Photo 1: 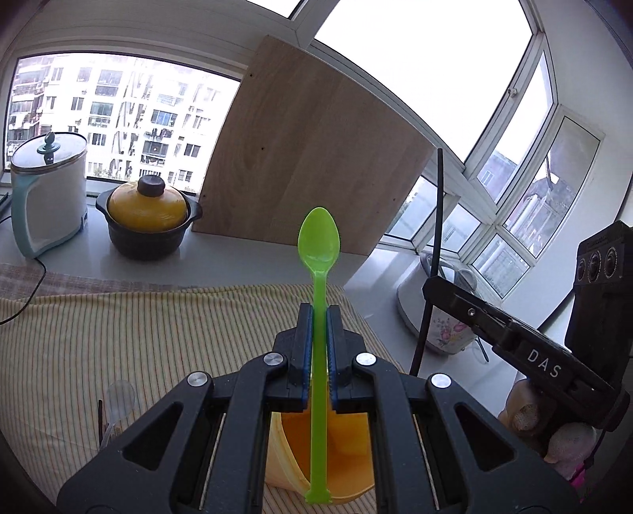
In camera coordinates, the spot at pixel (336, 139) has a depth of 48.3 centimetres.
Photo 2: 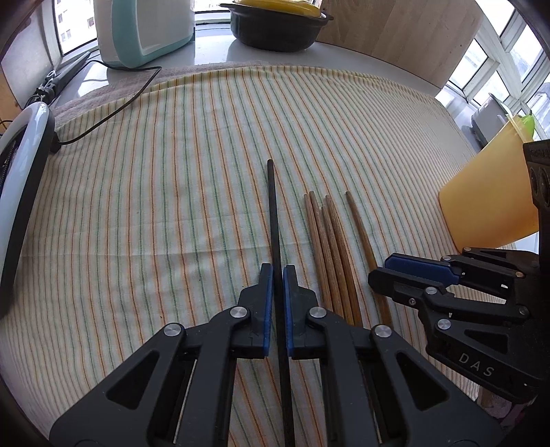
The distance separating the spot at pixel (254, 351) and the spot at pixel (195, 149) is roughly 14.3 centimetres.
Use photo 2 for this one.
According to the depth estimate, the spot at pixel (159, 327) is 9.8 centimetres from the camera.
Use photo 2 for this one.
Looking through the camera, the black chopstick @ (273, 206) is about 14.3 centimetres away.
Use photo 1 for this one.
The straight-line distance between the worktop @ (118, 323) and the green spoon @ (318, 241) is 29.6 centimetres.
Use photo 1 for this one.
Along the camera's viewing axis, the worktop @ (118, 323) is 23.1 centimetres out.
